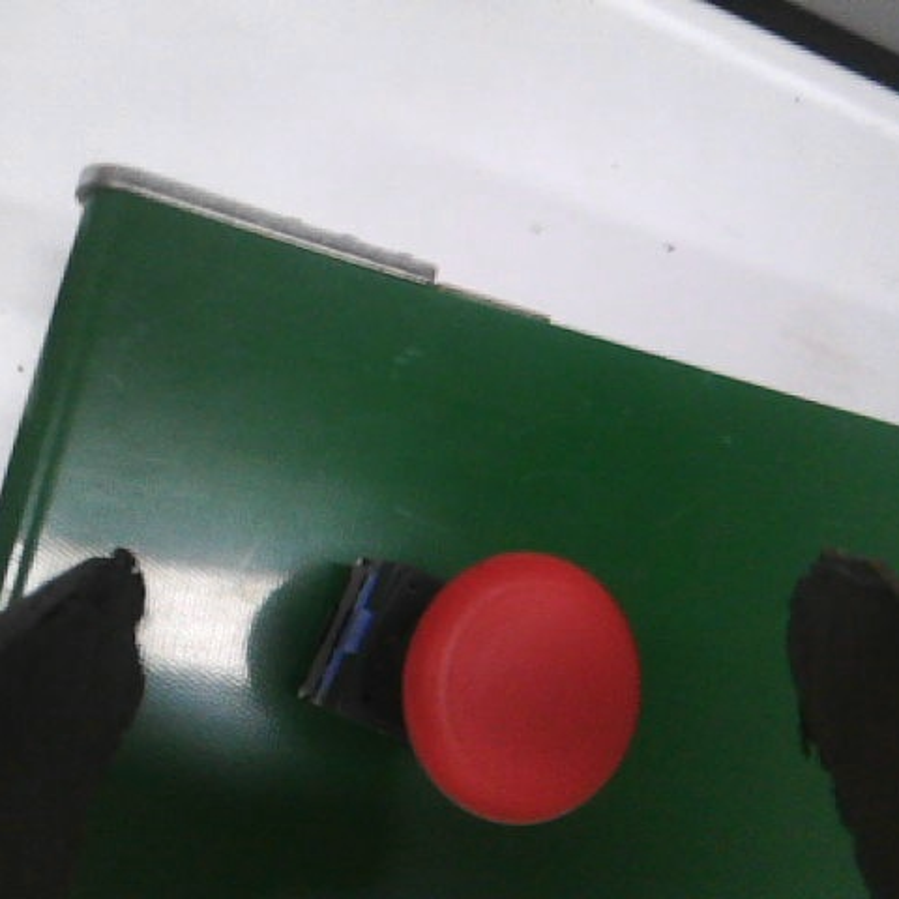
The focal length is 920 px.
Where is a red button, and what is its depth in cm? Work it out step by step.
Position in the image: (523, 675)
Endpoints: (521, 553), (521, 823)
Size in the image = 823 - 553 = 270 px
True size ~ 4.2 cm
Depth = focal length * true size / size in the image = 920 * 4.2 / 270 = 14.3 cm
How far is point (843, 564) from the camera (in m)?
0.096
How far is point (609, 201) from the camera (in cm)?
33.3
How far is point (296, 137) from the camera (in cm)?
29.2
